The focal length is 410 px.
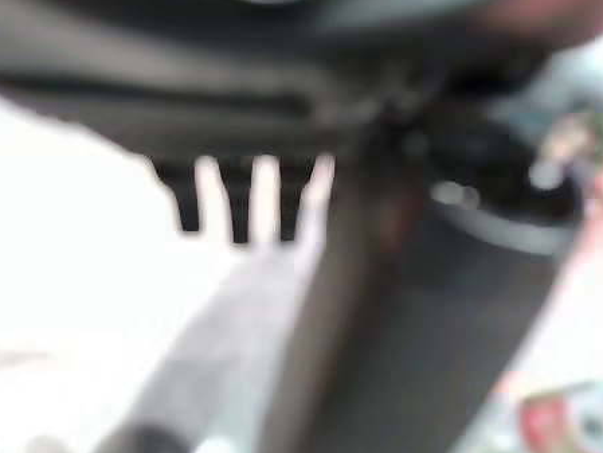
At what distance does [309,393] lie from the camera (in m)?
0.084

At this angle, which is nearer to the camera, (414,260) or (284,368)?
(414,260)

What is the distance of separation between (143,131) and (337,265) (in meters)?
0.039

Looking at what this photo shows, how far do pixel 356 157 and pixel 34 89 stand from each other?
0.047 meters

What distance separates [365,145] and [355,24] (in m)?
0.021

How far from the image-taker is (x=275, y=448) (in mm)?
98

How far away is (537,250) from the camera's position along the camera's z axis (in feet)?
0.168

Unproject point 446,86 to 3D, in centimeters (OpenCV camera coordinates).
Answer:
(1.7, -1.7, 5.4)

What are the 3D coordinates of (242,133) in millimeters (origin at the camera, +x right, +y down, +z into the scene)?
(-9, -14, 66)

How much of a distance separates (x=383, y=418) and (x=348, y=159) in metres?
0.050

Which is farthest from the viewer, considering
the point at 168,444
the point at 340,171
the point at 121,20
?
the point at 168,444

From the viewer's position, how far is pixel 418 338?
0.205 ft

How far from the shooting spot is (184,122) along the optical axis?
0.204ft

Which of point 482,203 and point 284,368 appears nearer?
point 482,203

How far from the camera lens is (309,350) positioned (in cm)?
8.2

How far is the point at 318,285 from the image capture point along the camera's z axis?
0.257 ft

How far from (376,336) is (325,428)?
1.29 inches

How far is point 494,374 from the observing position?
6.6cm

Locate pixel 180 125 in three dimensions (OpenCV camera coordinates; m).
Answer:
(-0.019, -0.015, 0.063)

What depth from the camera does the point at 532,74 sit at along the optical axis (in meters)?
0.056

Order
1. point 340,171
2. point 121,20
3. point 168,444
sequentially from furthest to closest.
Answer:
1. point 168,444
2. point 340,171
3. point 121,20
